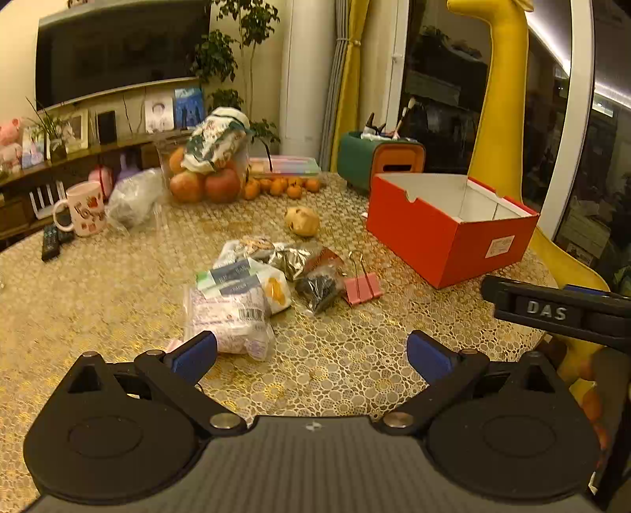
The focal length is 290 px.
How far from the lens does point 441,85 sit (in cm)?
175.0

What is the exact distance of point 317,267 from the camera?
0.387 metres

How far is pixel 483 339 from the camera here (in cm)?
32.8

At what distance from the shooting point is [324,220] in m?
0.582

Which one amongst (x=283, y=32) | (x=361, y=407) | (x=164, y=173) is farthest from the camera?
(x=283, y=32)

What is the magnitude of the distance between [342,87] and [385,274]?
1511 mm

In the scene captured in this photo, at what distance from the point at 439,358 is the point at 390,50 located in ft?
6.107

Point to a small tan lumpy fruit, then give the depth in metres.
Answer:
(302, 221), 0.484 metres

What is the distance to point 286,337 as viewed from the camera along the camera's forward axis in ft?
1.059

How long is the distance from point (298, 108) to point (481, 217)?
4.787 feet

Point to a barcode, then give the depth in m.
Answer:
[251,314], 0.276 m

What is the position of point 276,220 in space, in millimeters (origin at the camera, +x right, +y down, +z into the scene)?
(-70, -82, 568)

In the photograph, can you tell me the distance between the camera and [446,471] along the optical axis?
0.041m

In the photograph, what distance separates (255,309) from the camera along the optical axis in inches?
11.06

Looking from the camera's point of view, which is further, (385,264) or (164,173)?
(164,173)

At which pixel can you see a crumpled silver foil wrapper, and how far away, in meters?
(292,259), 0.387 meters

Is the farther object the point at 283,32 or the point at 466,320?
the point at 283,32

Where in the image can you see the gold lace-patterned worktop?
(118, 292)

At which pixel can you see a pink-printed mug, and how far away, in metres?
(85, 209), 0.452 metres

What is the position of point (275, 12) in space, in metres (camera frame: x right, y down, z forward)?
(-0.223, -1.513, 1.305)

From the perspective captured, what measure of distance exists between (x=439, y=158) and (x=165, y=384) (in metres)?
2.448

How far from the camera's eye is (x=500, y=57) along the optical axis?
1.700ft
